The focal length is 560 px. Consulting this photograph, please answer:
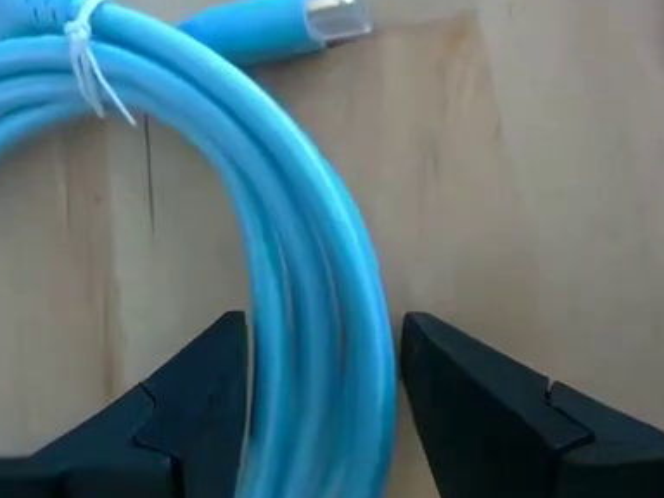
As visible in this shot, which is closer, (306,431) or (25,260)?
(306,431)

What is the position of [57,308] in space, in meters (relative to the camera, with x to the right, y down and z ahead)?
(-0.058, 0.013, 0.116)

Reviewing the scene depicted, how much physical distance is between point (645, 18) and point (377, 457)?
8.3 cm

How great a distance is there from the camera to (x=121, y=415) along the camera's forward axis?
0.065 metres

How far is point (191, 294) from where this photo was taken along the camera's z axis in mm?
110

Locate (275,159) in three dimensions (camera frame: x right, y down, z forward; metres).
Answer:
(-0.009, -0.015, 0.093)

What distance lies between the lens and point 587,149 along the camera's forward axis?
95 millimetres

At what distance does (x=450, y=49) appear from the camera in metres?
0.102

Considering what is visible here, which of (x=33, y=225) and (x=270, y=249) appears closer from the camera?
(x=270, y=249)

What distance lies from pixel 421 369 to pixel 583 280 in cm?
2.9

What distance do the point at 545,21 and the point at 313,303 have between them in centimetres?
6.2

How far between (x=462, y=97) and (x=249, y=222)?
43 millimetres

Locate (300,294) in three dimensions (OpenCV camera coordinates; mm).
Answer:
(-5, 8, 93)

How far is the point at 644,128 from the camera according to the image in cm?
9.3

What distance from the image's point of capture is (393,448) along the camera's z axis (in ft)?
0.319

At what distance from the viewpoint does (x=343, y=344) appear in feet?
0.305

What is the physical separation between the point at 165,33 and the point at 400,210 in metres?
0.050

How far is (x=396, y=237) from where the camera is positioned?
10.0 cm

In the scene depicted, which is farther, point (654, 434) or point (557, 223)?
point (557, 223)

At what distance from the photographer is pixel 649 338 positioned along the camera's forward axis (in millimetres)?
90

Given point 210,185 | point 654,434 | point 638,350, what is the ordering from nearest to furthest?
point 654,434 < point 638,350 < point 210,185

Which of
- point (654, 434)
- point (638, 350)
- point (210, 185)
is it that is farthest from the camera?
point (210, 185)

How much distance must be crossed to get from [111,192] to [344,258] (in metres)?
0.056
